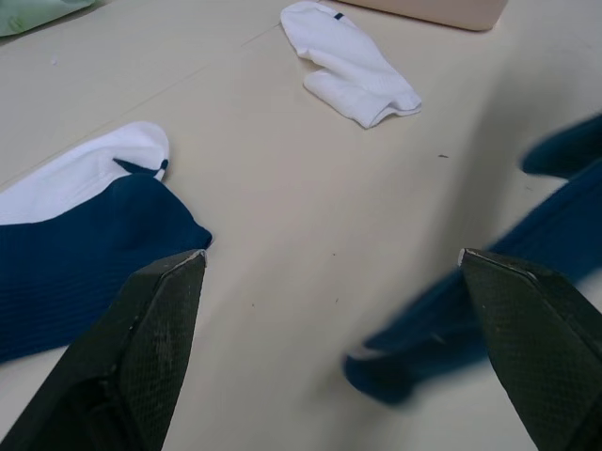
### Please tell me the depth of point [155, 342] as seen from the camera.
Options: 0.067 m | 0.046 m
0.067 m

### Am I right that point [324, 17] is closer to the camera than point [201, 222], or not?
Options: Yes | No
No

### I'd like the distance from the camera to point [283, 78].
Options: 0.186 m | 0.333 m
0.333 m

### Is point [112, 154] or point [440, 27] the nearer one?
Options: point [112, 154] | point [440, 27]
point [112, 154]

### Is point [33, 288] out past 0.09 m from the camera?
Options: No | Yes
Yes

